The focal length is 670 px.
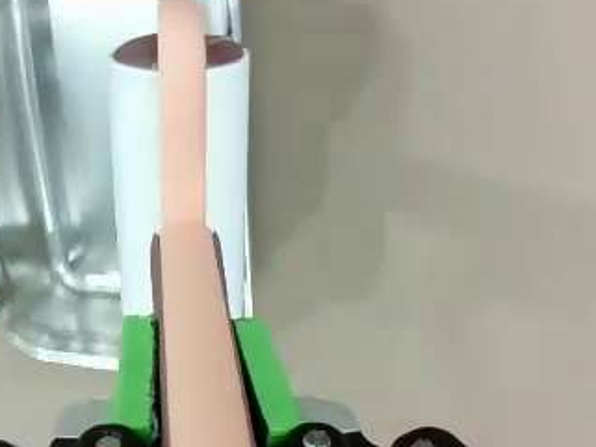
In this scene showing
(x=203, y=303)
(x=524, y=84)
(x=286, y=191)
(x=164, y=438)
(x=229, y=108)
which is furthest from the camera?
(x=286, y=191)

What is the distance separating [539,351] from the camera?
0.33m

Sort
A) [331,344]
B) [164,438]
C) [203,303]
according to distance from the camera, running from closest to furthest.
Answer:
1. [164,438]
2. [203,303]
3. [331,344]

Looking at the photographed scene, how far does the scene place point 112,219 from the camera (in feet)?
1.06

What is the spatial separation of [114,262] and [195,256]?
0.19 metres

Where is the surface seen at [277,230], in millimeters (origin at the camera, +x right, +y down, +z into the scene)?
(-9, 4, 316)

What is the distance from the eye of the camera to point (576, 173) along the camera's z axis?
0.29 metres

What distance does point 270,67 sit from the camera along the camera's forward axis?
28.4 cm

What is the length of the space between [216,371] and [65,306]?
8.62 inches

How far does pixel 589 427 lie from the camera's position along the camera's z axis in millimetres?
343

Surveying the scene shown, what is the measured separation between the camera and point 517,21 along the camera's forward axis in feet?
0.86

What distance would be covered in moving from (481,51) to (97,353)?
0.702 feet

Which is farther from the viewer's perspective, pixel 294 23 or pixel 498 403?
pixel 498 403

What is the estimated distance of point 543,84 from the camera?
0.892 ft

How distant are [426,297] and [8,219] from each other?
0.669 feet

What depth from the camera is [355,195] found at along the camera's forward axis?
30.4 cm

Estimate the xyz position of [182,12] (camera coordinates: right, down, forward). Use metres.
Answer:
(-0.029, -0.054, 0.165)

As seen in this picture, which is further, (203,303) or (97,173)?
(97,173)

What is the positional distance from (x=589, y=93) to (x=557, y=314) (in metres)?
0.11

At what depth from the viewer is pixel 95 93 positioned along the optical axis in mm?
297

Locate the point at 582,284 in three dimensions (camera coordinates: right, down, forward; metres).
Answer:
(0.139, 0.030, 0.309)

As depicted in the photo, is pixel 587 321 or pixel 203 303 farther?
pixel 587 321
